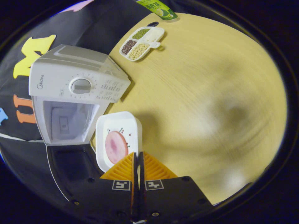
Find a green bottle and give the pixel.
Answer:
[157,7]

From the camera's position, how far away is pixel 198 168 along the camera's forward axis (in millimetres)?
141

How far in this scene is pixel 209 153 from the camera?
0.443 feet

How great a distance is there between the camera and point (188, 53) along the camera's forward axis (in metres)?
0.164

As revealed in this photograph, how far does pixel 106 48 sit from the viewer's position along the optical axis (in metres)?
0.389

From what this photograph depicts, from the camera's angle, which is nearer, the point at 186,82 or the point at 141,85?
the point at 186,82

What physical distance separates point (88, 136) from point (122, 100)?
0.281 metres

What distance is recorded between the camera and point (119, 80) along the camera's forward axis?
0.207 metres

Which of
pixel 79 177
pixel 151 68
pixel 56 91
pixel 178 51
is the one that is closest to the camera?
pixel 56 91

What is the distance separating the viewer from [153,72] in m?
0.220

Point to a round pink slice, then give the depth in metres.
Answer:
(116,147), 0.179 metres

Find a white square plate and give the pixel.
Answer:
(119, 119)

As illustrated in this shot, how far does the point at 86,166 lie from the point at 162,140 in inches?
16.07

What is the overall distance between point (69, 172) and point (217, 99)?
1.901ft

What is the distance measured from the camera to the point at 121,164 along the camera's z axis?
10.2 cm

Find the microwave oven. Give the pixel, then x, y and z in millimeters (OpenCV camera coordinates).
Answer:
(72, 84), at (-143, -62, 140)

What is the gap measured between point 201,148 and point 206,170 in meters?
0.056

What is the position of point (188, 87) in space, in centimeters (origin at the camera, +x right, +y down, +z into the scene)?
(7.2, -5.1, 17.0)

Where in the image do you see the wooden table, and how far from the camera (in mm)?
(199, 102), 156 mm

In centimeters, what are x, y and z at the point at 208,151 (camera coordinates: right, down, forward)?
(10.4, 7.4, 13.7)

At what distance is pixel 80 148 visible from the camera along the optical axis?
382mm

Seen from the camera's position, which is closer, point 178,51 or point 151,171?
point 151,171
